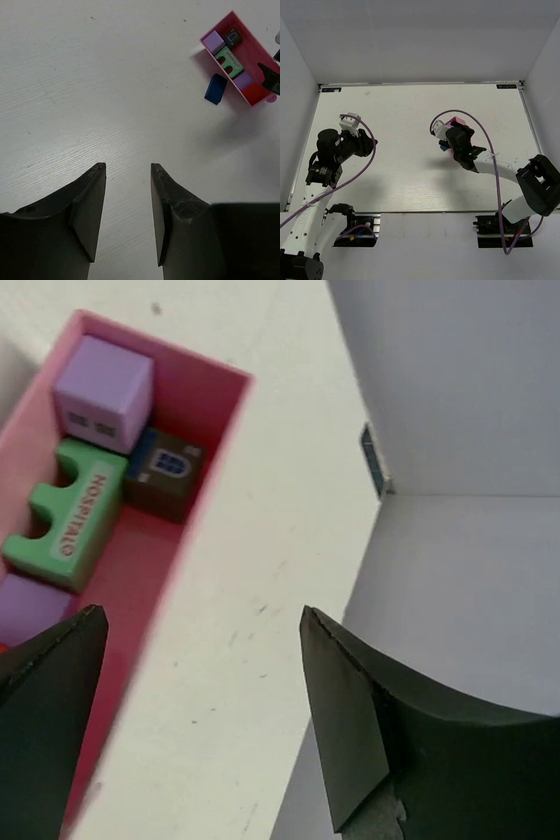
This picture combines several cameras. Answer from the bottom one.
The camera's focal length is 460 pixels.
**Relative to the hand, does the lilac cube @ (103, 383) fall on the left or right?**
left

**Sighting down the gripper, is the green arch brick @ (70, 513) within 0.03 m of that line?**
no

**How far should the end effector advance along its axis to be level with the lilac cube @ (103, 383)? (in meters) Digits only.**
0.08

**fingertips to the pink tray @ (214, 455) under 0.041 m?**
no

